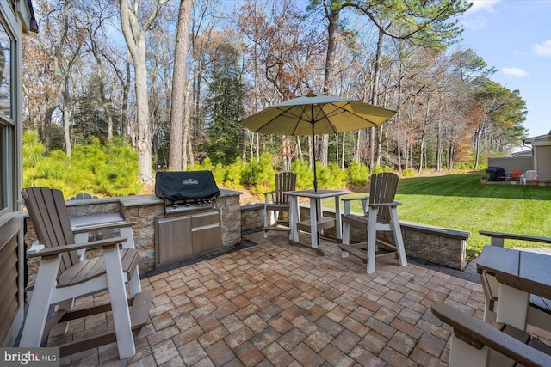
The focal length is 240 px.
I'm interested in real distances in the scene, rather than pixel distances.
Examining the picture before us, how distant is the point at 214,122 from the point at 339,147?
1014cm

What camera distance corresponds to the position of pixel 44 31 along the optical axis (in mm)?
9953

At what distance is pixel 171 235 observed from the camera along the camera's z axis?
3.10 meters

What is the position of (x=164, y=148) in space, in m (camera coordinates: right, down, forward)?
(-6.94, -2.20, 15.03)

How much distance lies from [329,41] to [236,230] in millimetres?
6893

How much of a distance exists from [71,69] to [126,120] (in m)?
3.12

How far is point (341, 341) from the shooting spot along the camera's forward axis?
174 cm

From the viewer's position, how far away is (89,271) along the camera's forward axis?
1753 mm

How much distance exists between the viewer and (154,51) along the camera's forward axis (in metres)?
13.2

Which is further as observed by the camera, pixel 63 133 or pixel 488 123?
pixel 488 123

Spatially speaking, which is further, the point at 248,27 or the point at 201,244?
the point at 248,27

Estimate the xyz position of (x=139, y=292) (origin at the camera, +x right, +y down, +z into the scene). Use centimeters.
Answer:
(-121, 97, 215)

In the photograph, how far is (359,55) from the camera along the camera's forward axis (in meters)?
11.9

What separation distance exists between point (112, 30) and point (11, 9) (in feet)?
42.4

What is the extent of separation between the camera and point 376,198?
3229 mm

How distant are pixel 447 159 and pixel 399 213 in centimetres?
2548

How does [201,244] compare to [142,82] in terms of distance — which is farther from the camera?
[142,82]

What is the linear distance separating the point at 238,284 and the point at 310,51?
31.1 feet

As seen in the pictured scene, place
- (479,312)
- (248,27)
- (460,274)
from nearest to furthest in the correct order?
(479,312) < (460,274) < (248,27)

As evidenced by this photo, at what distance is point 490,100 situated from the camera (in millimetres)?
21812

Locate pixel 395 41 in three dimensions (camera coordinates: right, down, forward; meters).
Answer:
(5.78, -6.84, 11.62)

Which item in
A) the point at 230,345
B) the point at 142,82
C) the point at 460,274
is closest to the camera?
the point at 230,345

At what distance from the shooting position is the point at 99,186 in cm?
456
